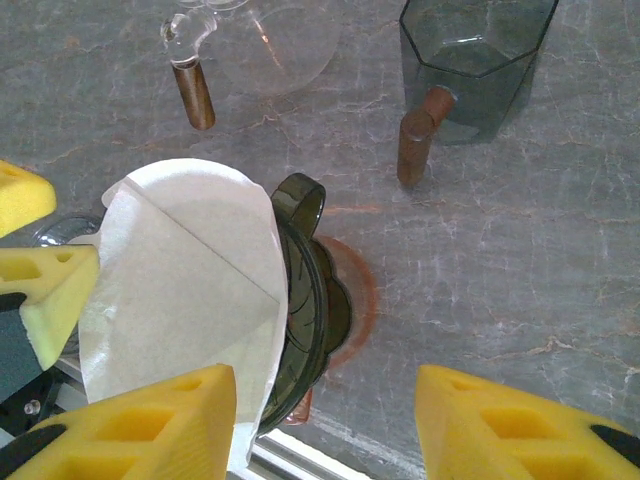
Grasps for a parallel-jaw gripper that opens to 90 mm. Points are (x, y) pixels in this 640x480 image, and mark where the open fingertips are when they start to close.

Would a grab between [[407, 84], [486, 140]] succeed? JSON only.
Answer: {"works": false, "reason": "slips"}

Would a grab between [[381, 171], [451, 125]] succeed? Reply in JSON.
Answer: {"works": false, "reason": "blocked"}

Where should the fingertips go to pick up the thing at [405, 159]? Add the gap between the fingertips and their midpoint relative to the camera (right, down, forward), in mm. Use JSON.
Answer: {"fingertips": [[390, 133], [443, 166]], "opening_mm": 41, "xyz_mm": [58, -55, 248]}

